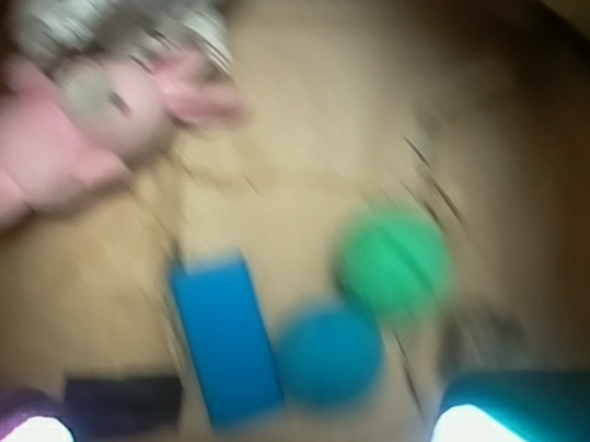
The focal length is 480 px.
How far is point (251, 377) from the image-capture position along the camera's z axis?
0.18m

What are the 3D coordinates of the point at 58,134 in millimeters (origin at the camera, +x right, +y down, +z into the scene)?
(-84, -32, 163)

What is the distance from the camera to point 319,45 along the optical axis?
20.9 cm

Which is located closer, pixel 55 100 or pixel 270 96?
pixel 55 100

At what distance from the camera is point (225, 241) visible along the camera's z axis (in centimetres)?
19.8

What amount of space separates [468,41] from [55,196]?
0.18m

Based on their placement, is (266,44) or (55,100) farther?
(266,44)

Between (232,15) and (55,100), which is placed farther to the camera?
(232,15)

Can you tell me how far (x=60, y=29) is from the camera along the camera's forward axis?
0.520 feet

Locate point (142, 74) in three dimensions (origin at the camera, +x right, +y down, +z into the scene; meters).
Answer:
(-0.058, -0.056, 0.180)

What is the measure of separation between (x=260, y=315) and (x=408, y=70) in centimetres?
12.2

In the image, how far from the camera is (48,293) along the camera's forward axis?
0.18 metres

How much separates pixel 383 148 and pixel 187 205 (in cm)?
8.6

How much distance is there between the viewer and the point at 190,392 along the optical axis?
18.9cm

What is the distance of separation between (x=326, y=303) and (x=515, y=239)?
8.8 centimetres

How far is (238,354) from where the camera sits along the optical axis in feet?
0.61

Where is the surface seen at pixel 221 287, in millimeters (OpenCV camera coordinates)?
(-29, 26, 186)

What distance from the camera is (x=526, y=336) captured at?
0.21m

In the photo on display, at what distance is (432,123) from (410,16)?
4.8 cm

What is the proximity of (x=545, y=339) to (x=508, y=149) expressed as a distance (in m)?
0.08

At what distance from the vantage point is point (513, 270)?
0.21m
